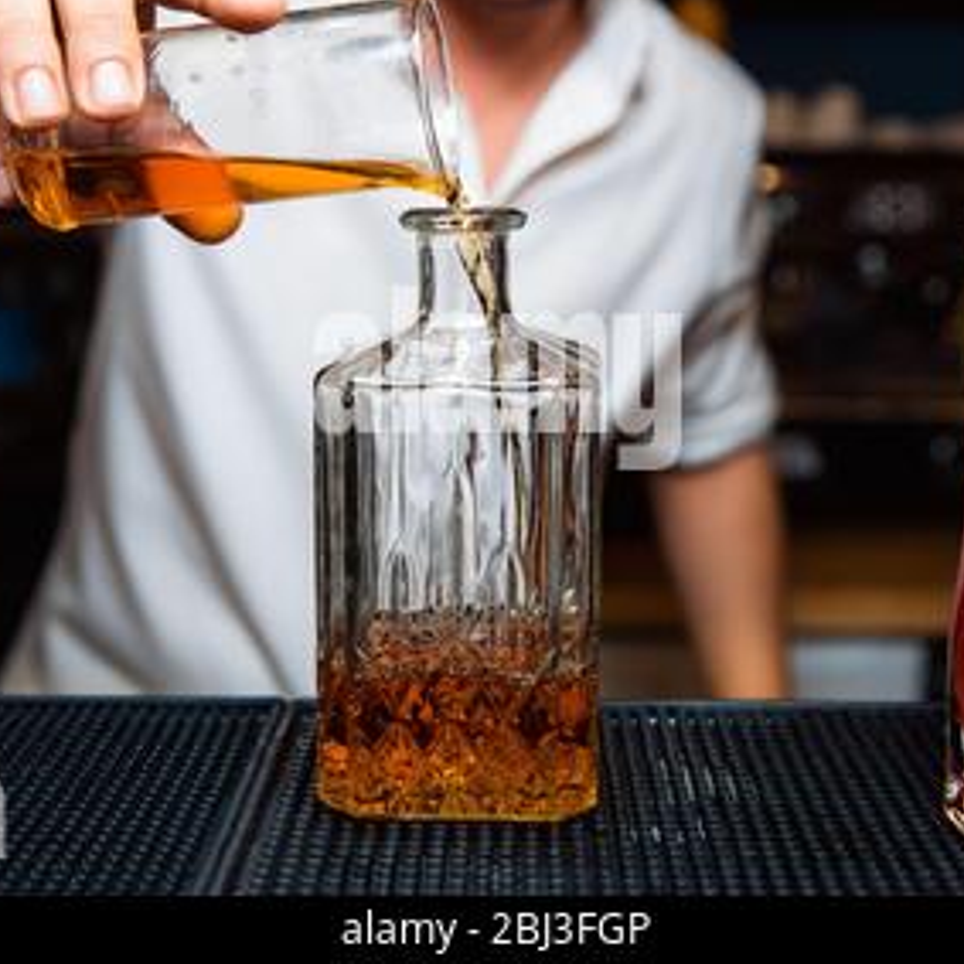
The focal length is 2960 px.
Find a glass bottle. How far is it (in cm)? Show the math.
Position in the image: (461, 553)
Edge pixels: (454, 819), (461, 212)
Size in the image = sqrt((461 - 454)**2 + (819 - 212)**2) = 607 px
Real size ~ 17.9 cm
Distance = focal length * real size / size in the image = 2960 * 17.9 / 607 = 87.3 cm
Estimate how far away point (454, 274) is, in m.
0.874
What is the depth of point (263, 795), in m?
0.867
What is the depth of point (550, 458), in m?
0.880
